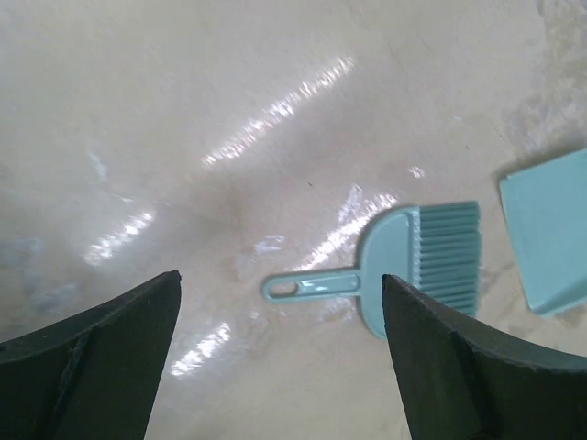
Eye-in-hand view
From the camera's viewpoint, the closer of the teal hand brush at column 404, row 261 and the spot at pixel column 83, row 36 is the spot at pixel column 83, row 36.
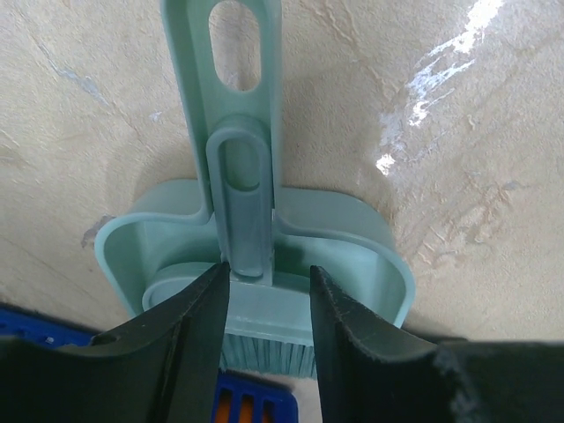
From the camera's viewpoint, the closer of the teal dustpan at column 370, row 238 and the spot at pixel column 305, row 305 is the teal dustpan at column 370, row 238.
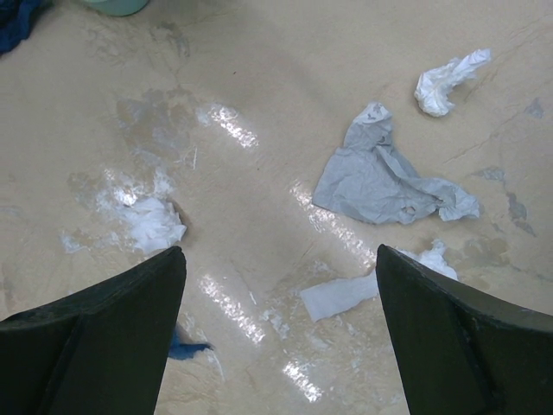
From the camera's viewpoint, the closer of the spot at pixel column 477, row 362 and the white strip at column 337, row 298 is the spot at pixel column 477, row 362.
